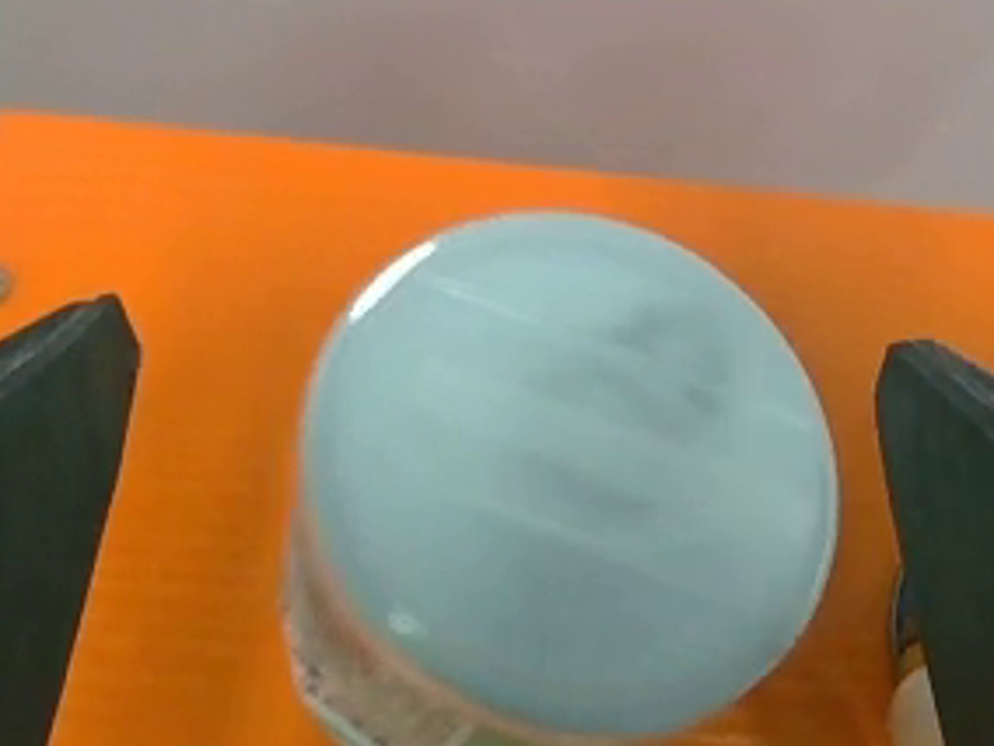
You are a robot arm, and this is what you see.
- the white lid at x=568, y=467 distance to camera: 16.4 centimeters.
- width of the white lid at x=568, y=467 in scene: 6.6 centimeters.
